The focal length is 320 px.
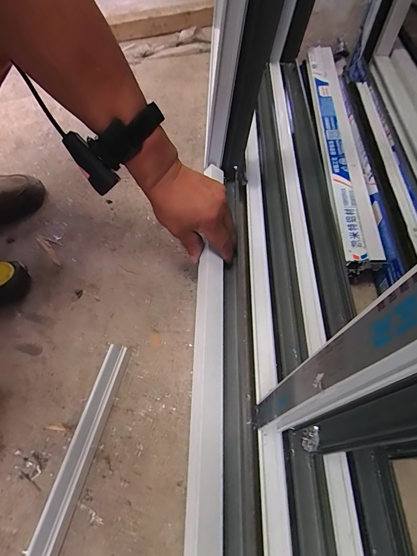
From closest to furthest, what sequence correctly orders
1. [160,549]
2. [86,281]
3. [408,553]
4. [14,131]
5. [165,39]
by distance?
[408,553], [160,549], [86,281], [14,131], [165,39]

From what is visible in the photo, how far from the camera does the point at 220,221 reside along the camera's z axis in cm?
36.7

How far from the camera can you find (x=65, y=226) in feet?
1.775

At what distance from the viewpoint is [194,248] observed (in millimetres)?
405

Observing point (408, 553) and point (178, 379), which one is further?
point (178, 379)

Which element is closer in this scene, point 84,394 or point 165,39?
point 84,394

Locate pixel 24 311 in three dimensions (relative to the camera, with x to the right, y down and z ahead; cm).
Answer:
(-26.1, 4.8, 45.2)

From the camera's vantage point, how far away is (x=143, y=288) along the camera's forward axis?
45.5cm

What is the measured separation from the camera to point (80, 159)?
344 mm

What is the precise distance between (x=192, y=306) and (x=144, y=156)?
0.199m

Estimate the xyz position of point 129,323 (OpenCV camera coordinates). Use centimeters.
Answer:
(-10.6, 6.0, 42.4)

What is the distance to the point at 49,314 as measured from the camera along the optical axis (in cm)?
44.5

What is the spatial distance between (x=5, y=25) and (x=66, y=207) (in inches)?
13.06

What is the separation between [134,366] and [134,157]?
0.244 metres

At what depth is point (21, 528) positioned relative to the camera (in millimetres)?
320

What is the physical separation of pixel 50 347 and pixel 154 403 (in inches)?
6.37

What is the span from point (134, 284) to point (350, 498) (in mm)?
346

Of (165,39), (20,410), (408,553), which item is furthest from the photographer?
(165,39)

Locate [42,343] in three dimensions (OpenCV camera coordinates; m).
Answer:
(-0.220, 0.086, 0.422)

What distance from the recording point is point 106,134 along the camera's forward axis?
12.68 inches

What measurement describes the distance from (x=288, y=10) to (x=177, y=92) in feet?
1.013

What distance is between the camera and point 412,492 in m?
0.309

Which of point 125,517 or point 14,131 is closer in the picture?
point 125,517
